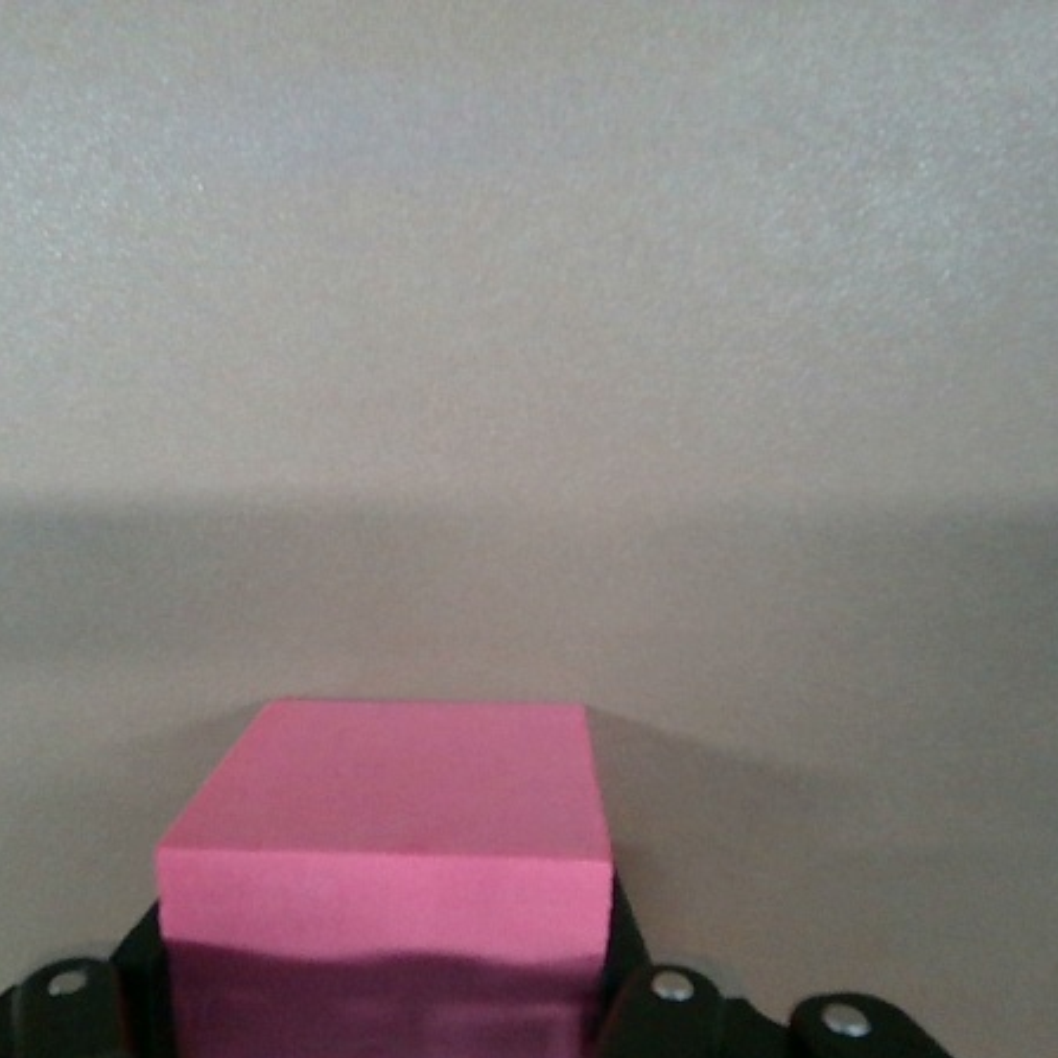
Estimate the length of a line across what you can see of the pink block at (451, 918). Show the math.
Real size ≈ 5.8 cm
Edge pixels: (162, 918), (607, 918)
Size in the image = 607 - 162 = 445 px
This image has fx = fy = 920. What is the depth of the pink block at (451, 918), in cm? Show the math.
Distance from the camera = focal length * real size / size in the image = 920 * 5.8 / 445 = 12.0 cm
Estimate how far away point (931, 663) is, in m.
0.163
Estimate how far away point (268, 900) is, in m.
0.118
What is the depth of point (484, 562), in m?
0.166
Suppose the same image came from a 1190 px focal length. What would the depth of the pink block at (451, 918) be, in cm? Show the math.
Distance from the camera = focal length * real size / size in the image = 1190 * 5.8 / 445 = 15.5 cm
